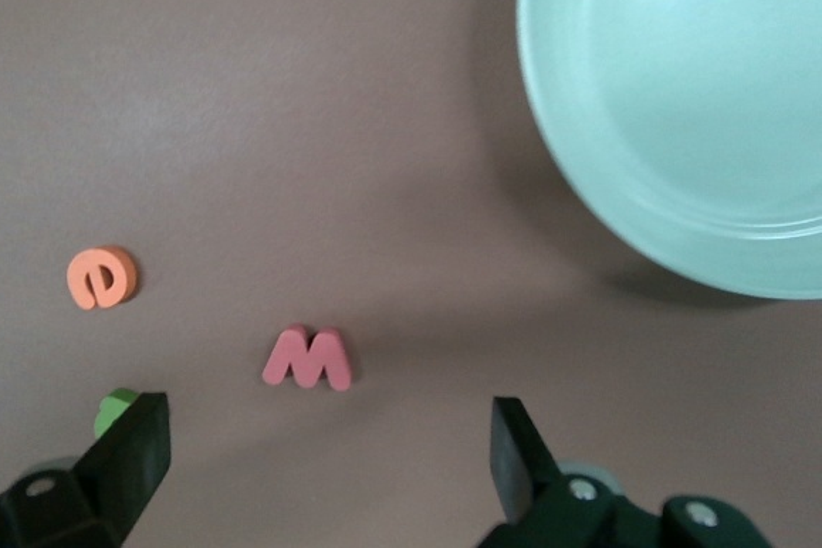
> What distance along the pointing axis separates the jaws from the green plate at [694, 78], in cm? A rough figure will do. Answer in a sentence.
Measured along the approach axis, the fingertips are short of the green plate at [694, 78] by 5 cm.
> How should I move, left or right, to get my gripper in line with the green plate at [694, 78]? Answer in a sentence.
Relative to my fingers, the green plate at [694, 78] is on my right.
